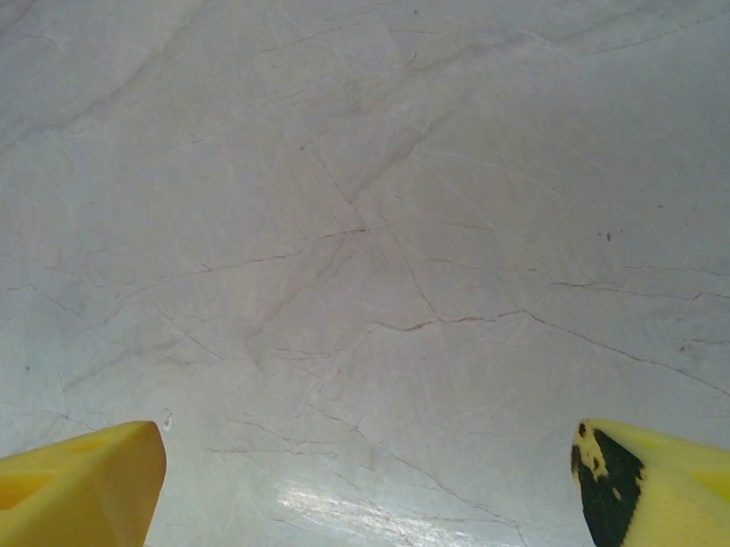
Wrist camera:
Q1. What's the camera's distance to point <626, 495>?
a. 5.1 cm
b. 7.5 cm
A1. b.

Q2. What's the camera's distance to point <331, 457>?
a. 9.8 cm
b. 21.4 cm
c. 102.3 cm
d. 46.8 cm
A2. b.

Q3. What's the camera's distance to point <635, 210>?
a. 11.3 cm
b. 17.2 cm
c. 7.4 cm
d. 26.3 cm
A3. b.

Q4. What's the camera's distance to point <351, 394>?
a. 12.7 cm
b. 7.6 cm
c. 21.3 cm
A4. c.

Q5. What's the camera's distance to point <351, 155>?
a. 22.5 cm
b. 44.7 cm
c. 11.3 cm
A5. a.

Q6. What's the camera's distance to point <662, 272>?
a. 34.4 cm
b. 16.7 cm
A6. b.

